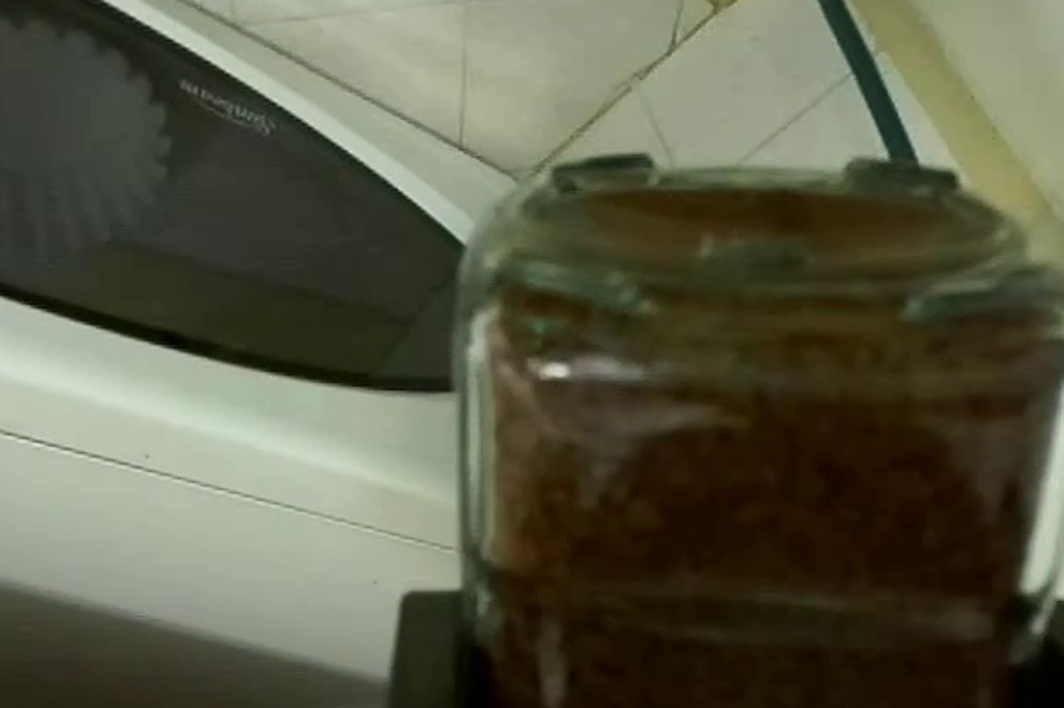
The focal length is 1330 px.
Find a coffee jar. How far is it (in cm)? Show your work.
Location: (779, 356)
Edge pixels: (464, 555), (1056, 564)
Apparent span = sqrt((1056 - 464)^2 + (564 - 555)^2) = 592 px
Actual span ≈ 5.8 cm
Distance = focal length * actual span / apparent span = 1330 * 5.8 / 592 = 13.0 cm
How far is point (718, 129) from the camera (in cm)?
65.7
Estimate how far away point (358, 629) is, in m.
0.553
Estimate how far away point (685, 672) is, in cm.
13.2
